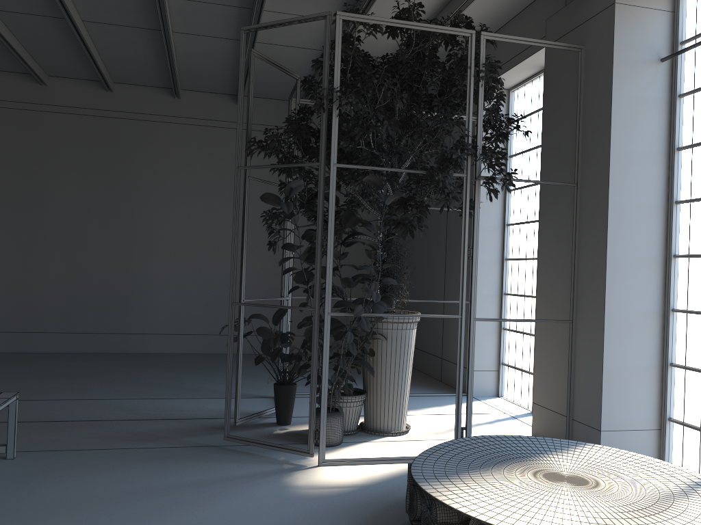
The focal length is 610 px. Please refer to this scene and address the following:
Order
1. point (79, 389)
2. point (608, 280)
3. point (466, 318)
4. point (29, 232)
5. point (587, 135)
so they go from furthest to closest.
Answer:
point (29, 232) → point (466, 318) → point (79, 389) → point (587, 135) → point (608, 280)

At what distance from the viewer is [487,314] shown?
7.37 meters

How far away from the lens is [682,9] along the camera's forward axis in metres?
4.76

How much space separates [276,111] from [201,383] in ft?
16.4

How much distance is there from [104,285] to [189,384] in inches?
126

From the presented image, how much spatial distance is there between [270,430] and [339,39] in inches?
133

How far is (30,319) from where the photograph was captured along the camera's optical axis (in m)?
9.41

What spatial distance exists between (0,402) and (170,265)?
5895 mm

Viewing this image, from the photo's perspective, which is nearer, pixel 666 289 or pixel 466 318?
pixel 666 289

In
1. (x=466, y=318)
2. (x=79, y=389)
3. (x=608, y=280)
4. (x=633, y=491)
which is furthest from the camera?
(x=466, y=318)

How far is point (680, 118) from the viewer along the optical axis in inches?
186

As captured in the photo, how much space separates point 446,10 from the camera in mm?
6439

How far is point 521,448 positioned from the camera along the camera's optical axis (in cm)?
387

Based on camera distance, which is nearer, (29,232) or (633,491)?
(633,491)

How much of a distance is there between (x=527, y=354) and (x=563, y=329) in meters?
1.72

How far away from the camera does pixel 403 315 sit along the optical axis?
15.3ft

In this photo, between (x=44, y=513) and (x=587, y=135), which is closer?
(x=44, y=513)

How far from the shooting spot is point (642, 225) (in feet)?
15.5

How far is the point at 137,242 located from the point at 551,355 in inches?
273

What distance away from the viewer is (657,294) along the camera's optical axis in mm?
4756

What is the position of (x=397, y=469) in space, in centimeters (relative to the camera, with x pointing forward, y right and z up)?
(451, 35, -154)

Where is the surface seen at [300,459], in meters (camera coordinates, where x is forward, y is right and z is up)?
(4.67, -0.39, -1.51)

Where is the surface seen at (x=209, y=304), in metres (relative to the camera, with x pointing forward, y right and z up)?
(10.04, -2.34, -0.70)
